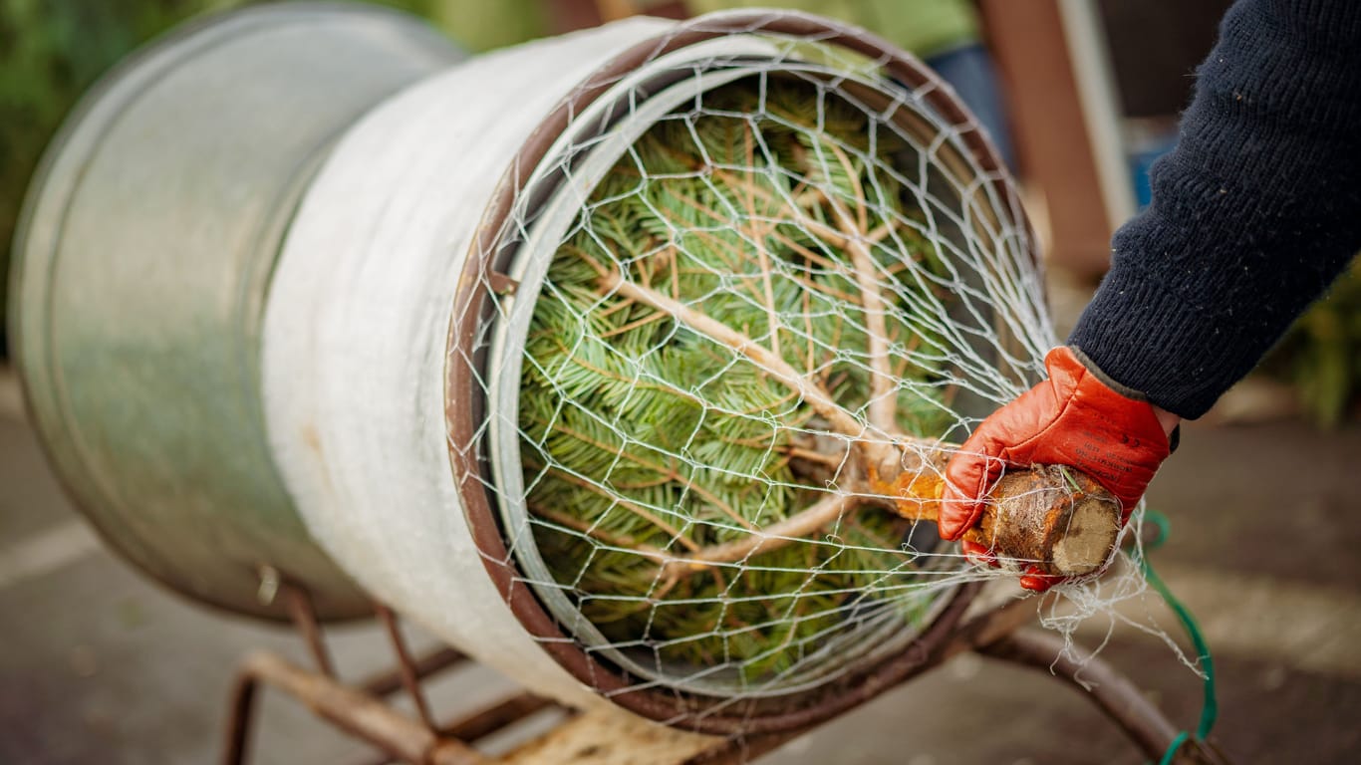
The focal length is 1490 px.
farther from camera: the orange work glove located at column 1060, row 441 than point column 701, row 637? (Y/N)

N.

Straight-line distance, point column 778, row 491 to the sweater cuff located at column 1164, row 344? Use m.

Around 0.257 m.

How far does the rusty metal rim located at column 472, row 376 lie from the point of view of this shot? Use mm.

Around 871 mm.

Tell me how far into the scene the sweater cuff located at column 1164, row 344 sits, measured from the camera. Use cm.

Around 79.7 cm.

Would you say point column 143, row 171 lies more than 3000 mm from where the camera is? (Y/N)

N.

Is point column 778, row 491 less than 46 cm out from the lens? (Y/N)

N.

